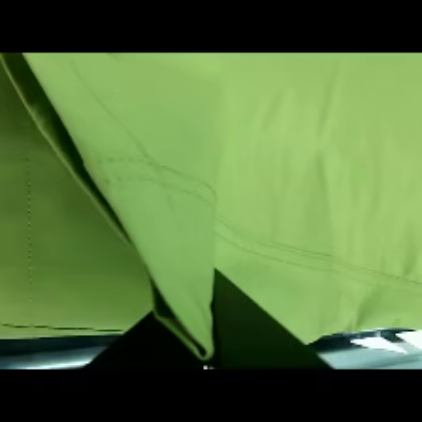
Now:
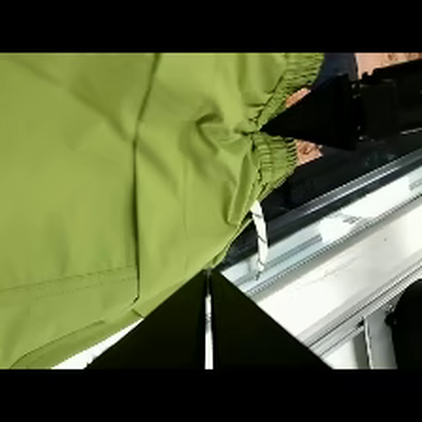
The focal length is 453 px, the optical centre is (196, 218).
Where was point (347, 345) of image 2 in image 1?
out of view
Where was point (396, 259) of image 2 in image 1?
out of view
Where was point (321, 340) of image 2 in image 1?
out of view
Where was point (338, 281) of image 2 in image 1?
out of view
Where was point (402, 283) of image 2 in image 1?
out of view
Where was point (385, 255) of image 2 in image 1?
out of view
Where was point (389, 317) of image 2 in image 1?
out of view
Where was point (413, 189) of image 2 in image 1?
out of view
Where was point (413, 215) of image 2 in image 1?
out of view
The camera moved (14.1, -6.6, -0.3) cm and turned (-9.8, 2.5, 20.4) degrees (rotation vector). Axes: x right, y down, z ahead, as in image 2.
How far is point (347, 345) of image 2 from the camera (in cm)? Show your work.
In image 1: out of view, so can't triangulate
Depth by eye: about 51.3 cm
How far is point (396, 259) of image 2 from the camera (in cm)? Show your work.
In image 1: out of view, so can't triangulate
Depth by eye: about 54.1 cm
